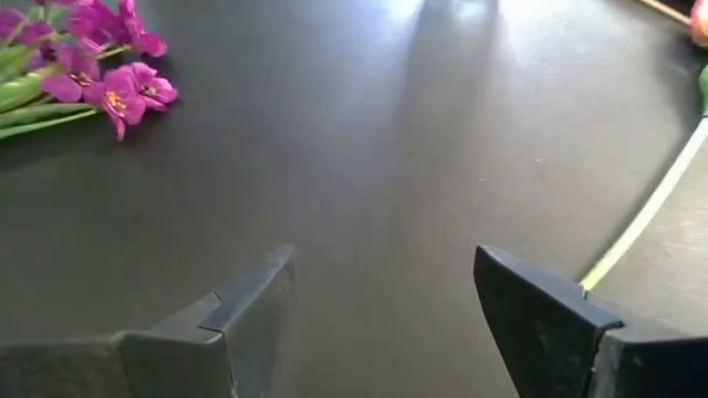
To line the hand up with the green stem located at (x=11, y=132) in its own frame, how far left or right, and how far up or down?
Go 20.0 cm left and 2.2 cm up.
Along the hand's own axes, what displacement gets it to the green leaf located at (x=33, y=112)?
It's 19.0 cm left, 3.2 cm up and 10.3 cm forward in the gripper's frame.
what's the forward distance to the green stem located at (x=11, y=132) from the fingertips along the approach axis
About 9.7 cm, forward only.
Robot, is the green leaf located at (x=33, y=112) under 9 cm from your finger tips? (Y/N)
N
